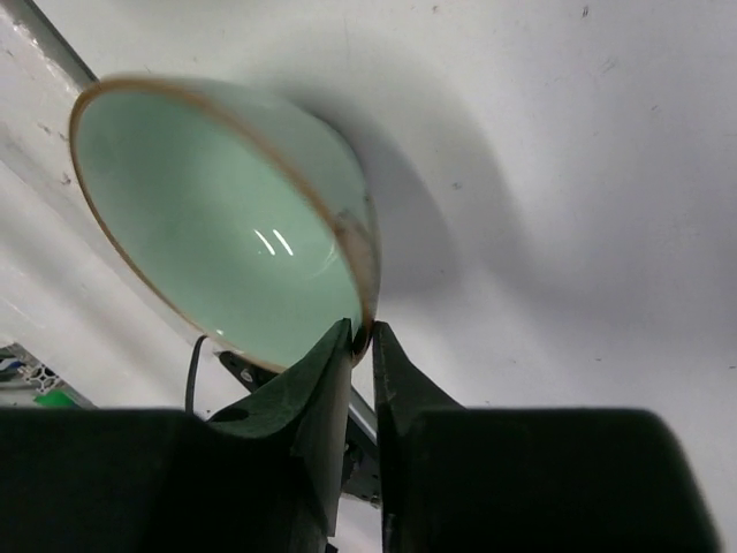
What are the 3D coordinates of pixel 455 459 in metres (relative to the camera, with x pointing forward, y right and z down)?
(0.035, 0.006, 0.014)

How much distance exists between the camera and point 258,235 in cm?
19.6

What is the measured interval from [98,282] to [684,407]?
0.411 meters

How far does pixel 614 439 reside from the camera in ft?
0.105

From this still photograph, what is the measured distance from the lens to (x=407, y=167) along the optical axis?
0.175 meters

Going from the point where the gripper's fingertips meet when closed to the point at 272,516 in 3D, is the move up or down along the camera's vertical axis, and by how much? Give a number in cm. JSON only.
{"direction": "down", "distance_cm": 1.7}

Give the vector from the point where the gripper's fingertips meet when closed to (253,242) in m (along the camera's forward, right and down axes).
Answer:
(0.048, -0.049, -0.032)

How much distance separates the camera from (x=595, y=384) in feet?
0.699

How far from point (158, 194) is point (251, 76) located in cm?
5.8

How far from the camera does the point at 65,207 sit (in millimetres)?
299

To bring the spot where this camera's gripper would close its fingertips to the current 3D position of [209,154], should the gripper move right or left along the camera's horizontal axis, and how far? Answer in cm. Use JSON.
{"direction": "left", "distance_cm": 5.9}

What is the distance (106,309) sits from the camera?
406 mm

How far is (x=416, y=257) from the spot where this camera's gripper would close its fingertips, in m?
0.065

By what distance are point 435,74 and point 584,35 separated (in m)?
0.045

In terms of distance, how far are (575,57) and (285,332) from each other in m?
0.148

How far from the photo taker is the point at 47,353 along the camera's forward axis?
570mm

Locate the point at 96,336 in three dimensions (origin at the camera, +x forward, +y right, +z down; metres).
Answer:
(0.466, -0.292, 0.065)

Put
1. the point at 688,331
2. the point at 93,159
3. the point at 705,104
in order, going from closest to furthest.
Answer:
1. the point at 705,104
2. the point at 93,159
3. the point at 688,331

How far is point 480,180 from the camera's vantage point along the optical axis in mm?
166

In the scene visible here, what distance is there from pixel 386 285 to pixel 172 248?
98 mm

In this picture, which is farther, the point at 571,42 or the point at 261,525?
the point at 571,42

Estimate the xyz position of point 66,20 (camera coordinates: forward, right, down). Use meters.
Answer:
(0.193, -0.134, -0.109)

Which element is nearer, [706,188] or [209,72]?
[706,188]

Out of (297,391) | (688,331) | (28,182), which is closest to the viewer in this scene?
(297,391)

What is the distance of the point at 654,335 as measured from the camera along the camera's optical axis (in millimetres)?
181

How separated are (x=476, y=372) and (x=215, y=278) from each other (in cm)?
14.1

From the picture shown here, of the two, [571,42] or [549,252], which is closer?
[571,42]
